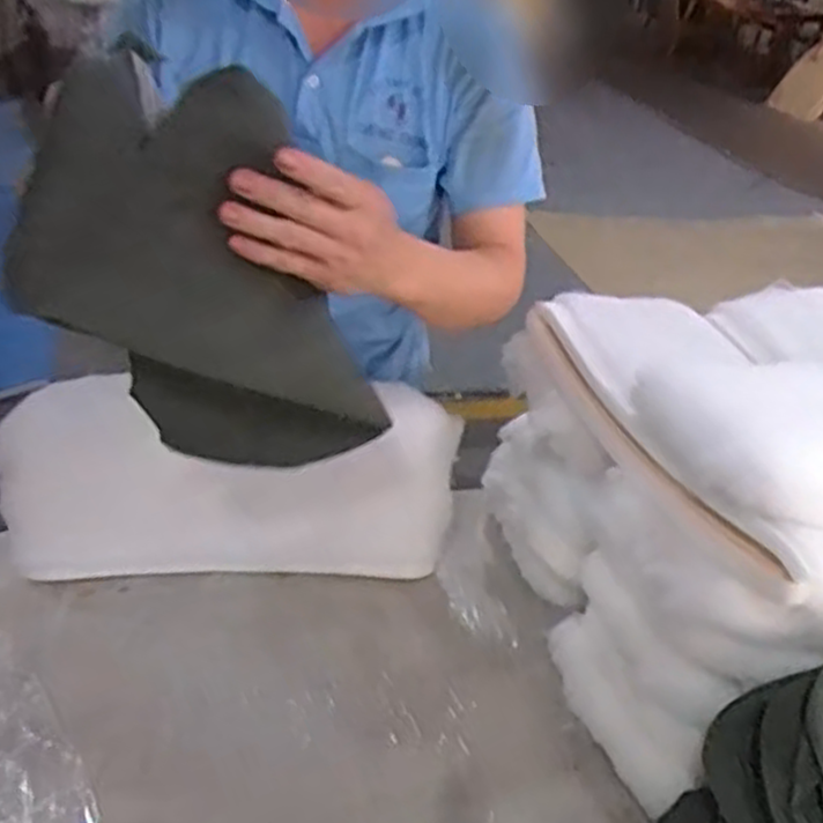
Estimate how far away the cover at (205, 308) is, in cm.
67.7
